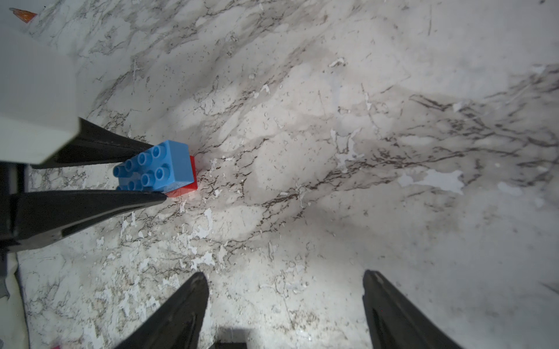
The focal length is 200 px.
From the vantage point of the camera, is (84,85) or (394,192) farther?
(84,85)

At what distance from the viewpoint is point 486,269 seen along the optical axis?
0.105 metres

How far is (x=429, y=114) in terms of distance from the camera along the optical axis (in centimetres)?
12.4

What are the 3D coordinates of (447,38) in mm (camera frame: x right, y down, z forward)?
(107, -81, 125)

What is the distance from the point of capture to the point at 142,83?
9.37 inches

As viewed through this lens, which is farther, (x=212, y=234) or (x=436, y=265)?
(x=212, y=234)

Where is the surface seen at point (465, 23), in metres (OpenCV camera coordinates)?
(0.116, -0.088, 0.123)

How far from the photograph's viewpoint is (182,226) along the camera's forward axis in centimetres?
18.6

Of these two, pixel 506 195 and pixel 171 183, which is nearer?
pixel 506 195

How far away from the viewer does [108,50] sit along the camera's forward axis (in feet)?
0.917

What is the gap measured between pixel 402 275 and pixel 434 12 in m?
0.161

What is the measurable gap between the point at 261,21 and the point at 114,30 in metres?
0.250

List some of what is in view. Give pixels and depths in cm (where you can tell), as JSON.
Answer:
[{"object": "red brick", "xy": [188, 186]}, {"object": "blue brick", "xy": [160, 167], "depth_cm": 14.6}]

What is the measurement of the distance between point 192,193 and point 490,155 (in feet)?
0.719

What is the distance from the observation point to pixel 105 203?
0.134m

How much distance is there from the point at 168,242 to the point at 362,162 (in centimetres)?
18.7

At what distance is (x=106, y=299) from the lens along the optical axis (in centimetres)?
21.3

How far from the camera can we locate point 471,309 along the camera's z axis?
105mm
